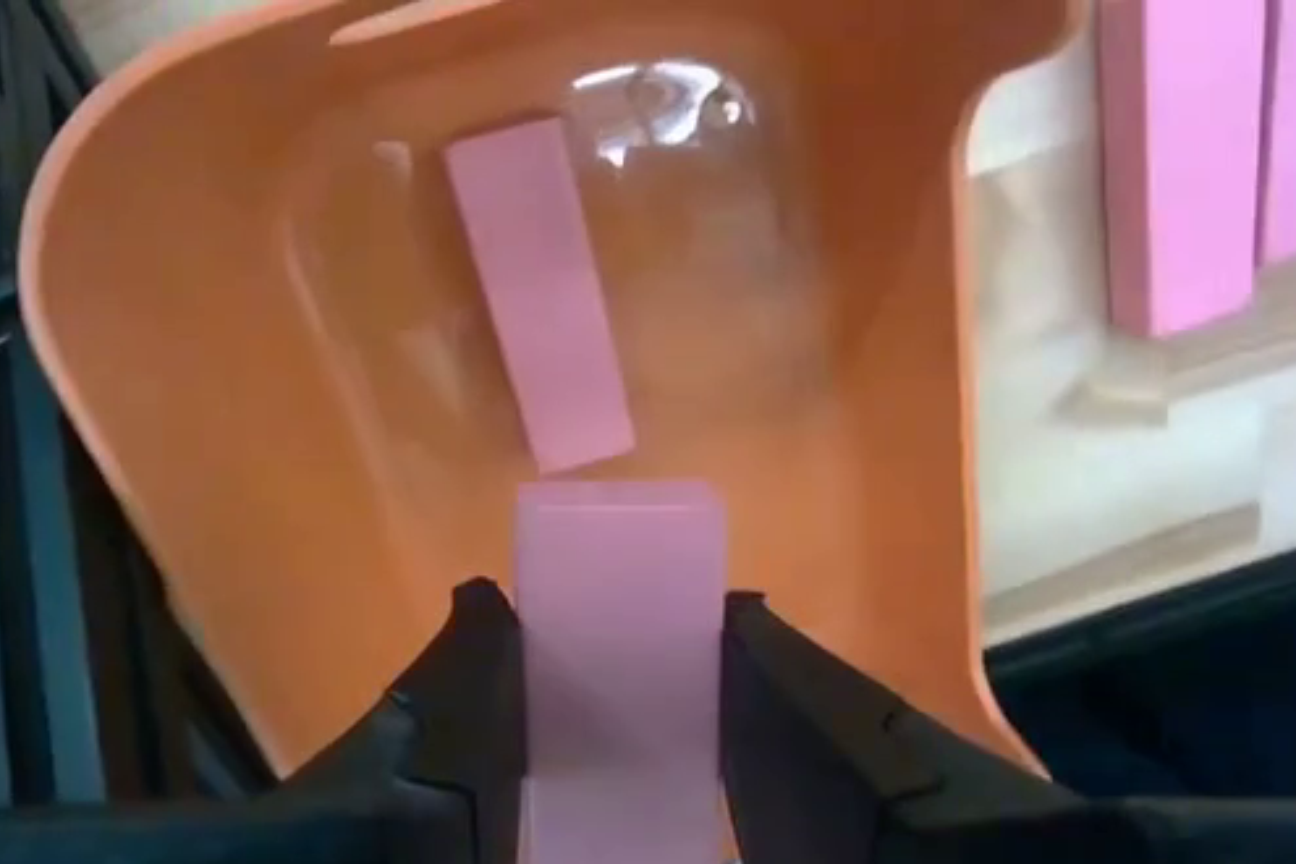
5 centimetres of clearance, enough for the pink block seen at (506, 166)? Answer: Yes.
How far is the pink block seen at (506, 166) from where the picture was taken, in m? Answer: 0.167 metres.
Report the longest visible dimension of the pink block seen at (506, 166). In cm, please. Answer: 7.3 centimetres.
